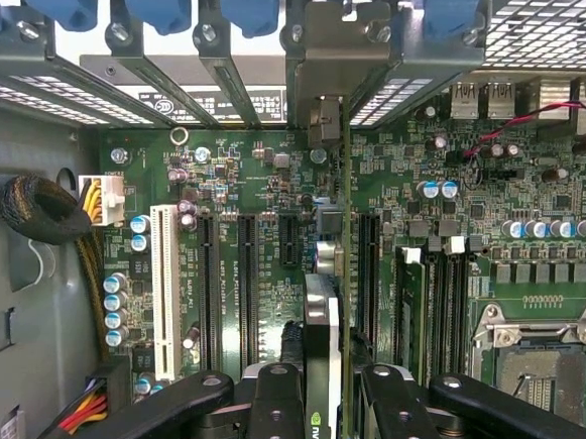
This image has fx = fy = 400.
Q1. depth of the green motherboard at (252,272)
A1. 20.6 cm

Q2. What's the spatial distance between the green motherboard at (252,272) and the spot at pixel (293,270)?
A2. 2.1 cm

Q3. Does the gpu at (324,333) lie farther from the camera than the spot at pixel (552,312)? Return a boolean.
A3. false

Q4. how far is it the gpu at (324,333) to the spot at pixel (92,259)
A4. 13.1 cm

Q5. how far away is the spot at pixel (92,259) from the camera in this shot
A5. 19.8 cm

